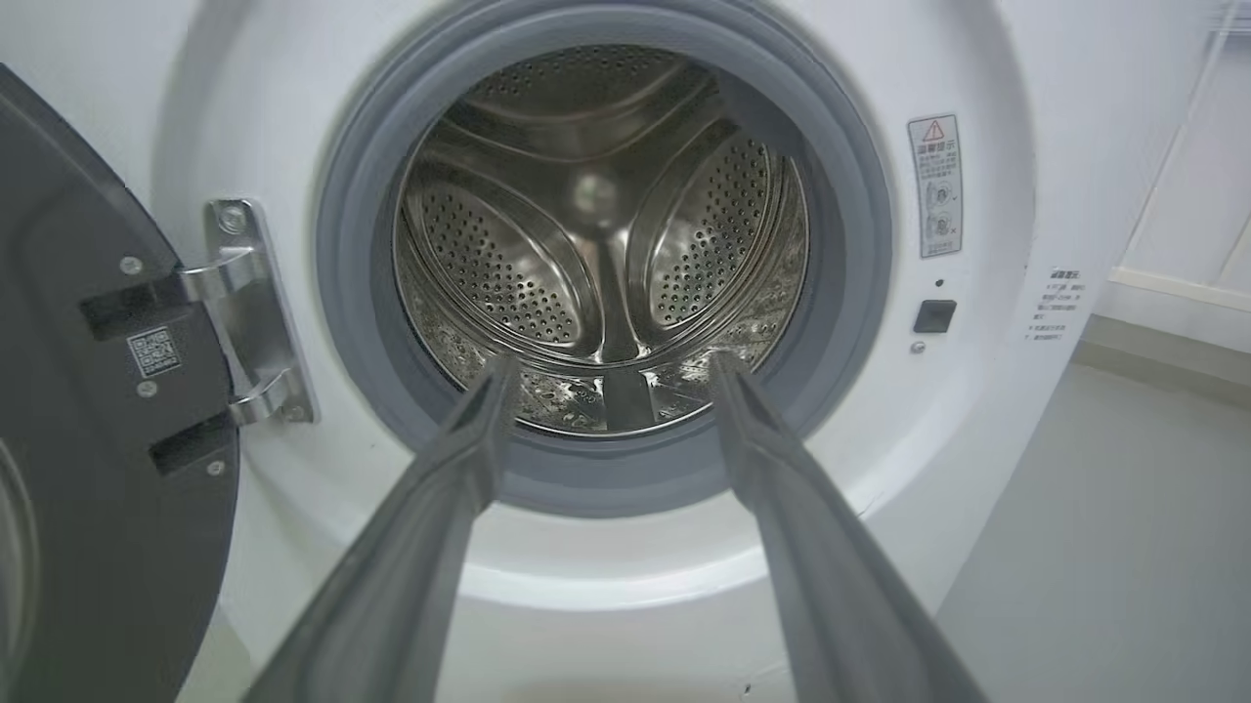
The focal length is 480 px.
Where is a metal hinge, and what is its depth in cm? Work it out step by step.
Location: (232, 284)
Edge pixels: (208, 203), (266, 417)
Size in the image = √((266 − 208)² + (417 − 203)²) = 222 px
Actual size ≈ 12.2 cm
Distance from the camera = focal length × actual size / size in the image = 480 × 12.2 / 222 = 26.4 cm
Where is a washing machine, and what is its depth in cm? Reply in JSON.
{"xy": [349, 196], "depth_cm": 25.4}
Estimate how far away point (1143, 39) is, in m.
0.221
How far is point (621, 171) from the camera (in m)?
0.651
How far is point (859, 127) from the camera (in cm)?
25.3
